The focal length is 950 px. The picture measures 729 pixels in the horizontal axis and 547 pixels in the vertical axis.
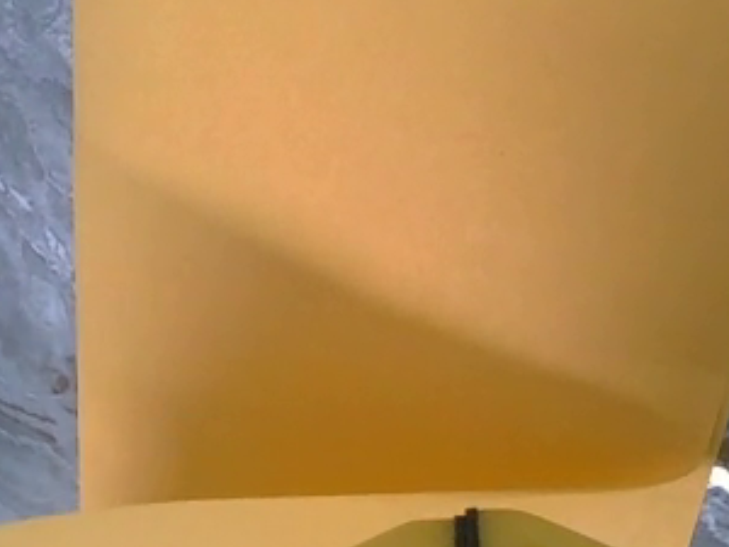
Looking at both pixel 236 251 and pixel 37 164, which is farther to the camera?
pixel 37 164

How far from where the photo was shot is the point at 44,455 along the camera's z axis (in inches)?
6.86

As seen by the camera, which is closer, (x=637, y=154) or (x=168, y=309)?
(x=637, y=154)

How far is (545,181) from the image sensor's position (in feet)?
0.329

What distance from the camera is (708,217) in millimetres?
93

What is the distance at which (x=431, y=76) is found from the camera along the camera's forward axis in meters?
0.102

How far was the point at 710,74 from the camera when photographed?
0.088 m

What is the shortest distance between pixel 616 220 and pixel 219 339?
0.058 metres

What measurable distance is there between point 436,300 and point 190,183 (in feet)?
0.120

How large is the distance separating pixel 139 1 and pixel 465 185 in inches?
1.93

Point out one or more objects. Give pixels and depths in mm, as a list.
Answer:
- paper [455,59]: 101 mm

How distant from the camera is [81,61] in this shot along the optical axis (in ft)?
0.443

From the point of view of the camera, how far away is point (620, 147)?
9.5cm

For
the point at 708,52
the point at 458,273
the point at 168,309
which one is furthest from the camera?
the point at 168,309

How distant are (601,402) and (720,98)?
0.037 m

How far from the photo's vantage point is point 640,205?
0.315ft

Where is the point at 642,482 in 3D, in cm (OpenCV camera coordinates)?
(3.2, 2.4, 10.7)

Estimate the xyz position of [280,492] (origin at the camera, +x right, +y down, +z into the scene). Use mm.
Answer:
(-11, 30, 133)
